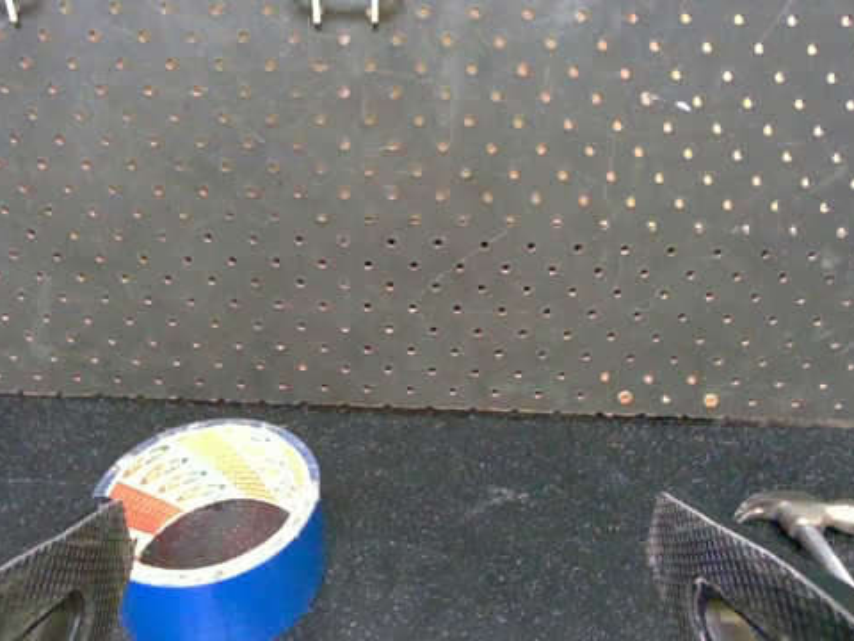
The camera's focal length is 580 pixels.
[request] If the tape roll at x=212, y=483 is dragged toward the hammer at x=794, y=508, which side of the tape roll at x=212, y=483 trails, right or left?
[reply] Left
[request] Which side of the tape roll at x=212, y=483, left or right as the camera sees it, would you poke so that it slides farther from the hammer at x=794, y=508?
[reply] Right
